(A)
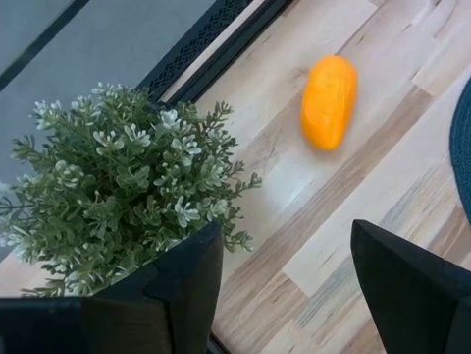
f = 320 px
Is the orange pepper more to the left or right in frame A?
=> Right
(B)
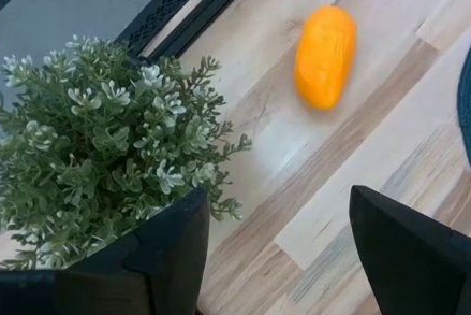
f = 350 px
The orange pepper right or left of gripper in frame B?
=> Right
